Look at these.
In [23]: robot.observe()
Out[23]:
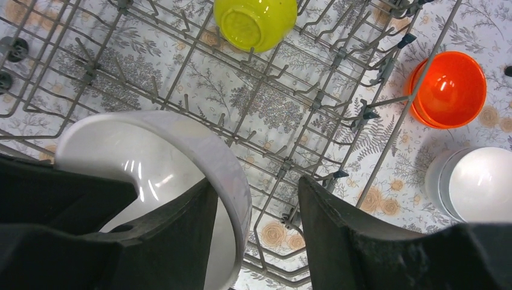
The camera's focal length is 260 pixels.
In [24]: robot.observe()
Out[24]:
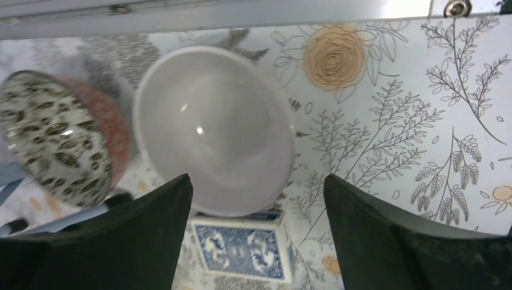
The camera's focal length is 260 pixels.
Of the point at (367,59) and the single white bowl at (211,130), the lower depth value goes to the point at (367,59).
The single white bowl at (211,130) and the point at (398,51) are 15 centimetres apart.
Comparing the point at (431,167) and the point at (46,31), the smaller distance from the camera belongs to the point at (431,167).
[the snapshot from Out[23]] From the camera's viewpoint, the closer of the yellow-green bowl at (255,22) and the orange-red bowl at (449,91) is the yellow-green bowl.
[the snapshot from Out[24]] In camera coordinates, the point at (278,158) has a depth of 21 centimetres.
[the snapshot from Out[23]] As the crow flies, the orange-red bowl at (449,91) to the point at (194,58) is 40 centimetres.
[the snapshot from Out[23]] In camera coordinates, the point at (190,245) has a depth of 9 centimetres.
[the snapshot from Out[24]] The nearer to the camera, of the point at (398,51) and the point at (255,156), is the point at (398,51).
